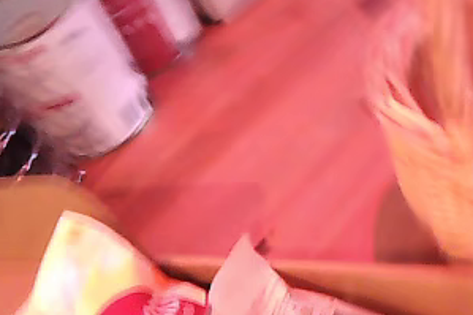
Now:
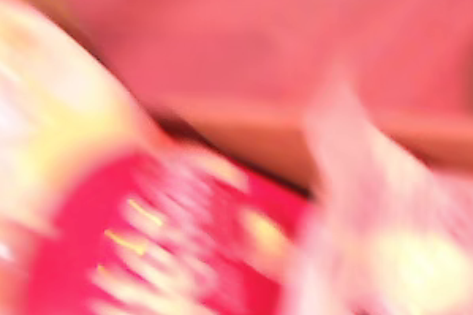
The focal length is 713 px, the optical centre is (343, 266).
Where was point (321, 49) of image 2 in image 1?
[291, 196]
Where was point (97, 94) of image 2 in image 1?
[118, 260]
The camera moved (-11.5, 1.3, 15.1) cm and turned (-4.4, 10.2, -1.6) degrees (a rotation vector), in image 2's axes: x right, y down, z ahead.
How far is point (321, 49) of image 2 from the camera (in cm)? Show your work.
In image 1: (291, 196)
Lens distortion: small
Without the rotation = (291, 196) rotated by (4.4, -10.2, 1.6) degrees = (162, 134)
Disparity in x = 162 - 321 = -159 px
Pixels from centre = 162 - 343 = -181 px
Depth = (focal length · move right - pixels from centre · move ahead) / disparity = (713 · (-11.5) - (-181) · 15.1) / (-159) = (-8199.5 - (-2733.1)) / (-159) = -5466.4 / (-159) = 34.4 cm
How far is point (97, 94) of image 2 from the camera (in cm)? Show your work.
In image 1: (118, 260)
Lens distortion: small
Without the rotation = (118, 260) rotated by (4.4, -10.2, 1.6) degrees = (-32, 194)
Disparity in x = -32 - 97 = -129 px
Pixels from centre = -32 - 343 = -375 px
Depth = (focal length · move right - pixels from centre · move ahead) / disparity = (713 · (-11.5) - (-375) · 15.1) / (-129) = (-8199.5 - (-5662.5)) / (-129) = -2537 / (-129) = 19.7 cm
